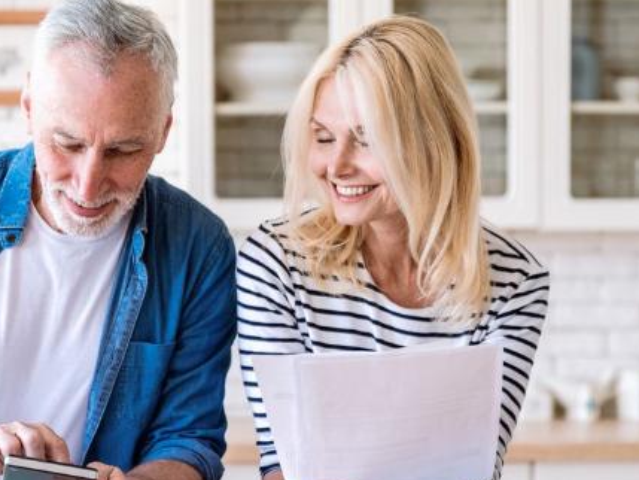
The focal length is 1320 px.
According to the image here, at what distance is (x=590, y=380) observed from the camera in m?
3.81

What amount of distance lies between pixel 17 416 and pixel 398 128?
70 centimetres

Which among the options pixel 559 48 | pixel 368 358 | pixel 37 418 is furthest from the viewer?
pixel 559 48

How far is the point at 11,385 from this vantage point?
1955 mm

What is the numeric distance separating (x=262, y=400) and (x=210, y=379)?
22 centimetres

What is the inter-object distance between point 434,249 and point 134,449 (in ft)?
1.78

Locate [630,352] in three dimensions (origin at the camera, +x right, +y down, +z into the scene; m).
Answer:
(0.90, 0.32, 3.86)

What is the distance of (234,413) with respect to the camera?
12.2 feet

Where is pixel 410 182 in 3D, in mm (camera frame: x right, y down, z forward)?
(134, -85, 1959)

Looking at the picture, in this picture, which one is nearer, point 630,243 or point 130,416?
point 130,416

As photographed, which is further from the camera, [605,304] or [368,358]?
[605,304]

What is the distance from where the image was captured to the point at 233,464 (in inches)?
129

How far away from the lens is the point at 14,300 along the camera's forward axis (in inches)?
77.2

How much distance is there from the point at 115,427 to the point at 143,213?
32 centimetres

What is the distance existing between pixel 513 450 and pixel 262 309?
1.56 m

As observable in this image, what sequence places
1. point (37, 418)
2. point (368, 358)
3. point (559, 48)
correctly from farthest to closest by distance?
point (559, 48) > point (37, 418) > point (368, 358)

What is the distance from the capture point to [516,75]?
3509 mm

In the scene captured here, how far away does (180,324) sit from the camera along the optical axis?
201cm

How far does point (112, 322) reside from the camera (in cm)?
197

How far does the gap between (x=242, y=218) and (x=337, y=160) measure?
154 cm

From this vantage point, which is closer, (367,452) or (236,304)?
(367,452)

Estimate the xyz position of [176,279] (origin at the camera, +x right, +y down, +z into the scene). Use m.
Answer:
(-0.22, 0.06, 2.01)

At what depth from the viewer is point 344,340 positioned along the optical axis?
1.97 m
